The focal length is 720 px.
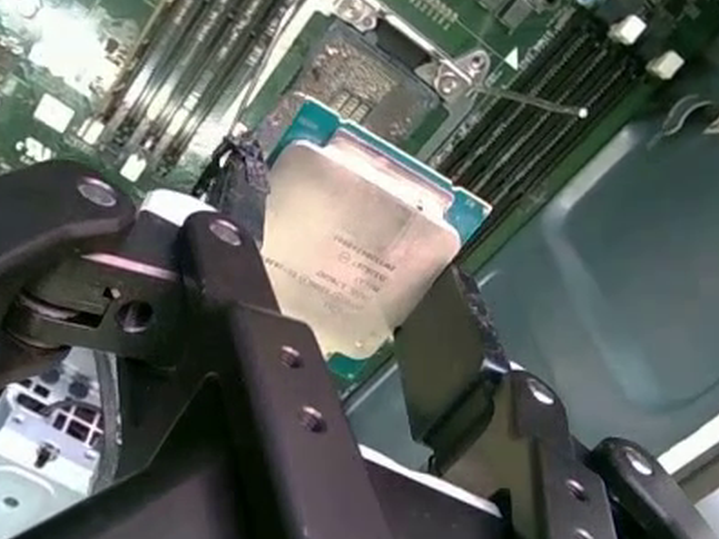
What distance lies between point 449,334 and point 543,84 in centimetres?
17.0

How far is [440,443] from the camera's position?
13.2 centimetres

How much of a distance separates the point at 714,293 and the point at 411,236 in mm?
109

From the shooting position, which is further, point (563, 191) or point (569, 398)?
point (563, 191)

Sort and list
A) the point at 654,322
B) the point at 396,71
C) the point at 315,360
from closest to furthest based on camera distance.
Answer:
1. the point at 315,360
2. the point at 654,322
3. the point at 396,71

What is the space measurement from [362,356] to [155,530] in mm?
103

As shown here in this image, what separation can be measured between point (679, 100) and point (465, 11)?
0.278ft

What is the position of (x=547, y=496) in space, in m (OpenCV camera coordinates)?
(0.024, 0.029, 0.094)

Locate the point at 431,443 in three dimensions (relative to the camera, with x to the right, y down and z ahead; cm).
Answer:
(1.3, 3.3, 13.6)

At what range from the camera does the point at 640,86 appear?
28.5 cm

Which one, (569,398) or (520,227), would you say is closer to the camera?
(569,398)

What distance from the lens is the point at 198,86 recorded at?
0.277 metres

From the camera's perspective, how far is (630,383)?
0.717ft

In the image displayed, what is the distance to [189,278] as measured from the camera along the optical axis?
10.2cm

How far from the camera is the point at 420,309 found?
159 millimetres

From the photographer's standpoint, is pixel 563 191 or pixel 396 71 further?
pixel 563 191

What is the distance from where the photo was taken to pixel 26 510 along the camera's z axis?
280mm

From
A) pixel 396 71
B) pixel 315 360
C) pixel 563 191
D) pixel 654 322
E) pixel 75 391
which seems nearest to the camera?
pixel 315 360

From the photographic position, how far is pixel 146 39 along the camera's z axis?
26.7cm

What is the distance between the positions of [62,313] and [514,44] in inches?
8.77

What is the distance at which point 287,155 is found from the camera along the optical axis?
0.141m

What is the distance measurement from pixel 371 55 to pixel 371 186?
0.144 meters

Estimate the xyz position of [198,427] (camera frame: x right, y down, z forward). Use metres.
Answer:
(-0.020, 0.020, 0.088)
